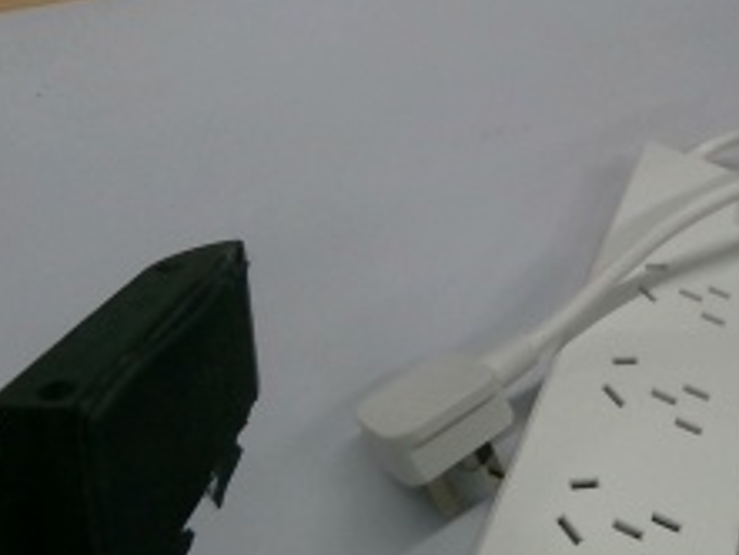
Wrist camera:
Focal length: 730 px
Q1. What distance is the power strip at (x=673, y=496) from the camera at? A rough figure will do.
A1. 19cm

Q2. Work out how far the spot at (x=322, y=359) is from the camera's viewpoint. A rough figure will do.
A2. 24cm

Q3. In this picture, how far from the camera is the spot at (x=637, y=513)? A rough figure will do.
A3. 19cm

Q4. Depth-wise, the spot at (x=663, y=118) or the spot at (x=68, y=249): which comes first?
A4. The spot at (x=68, y=249)

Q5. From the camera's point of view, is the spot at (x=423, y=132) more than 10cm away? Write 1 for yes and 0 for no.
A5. 1

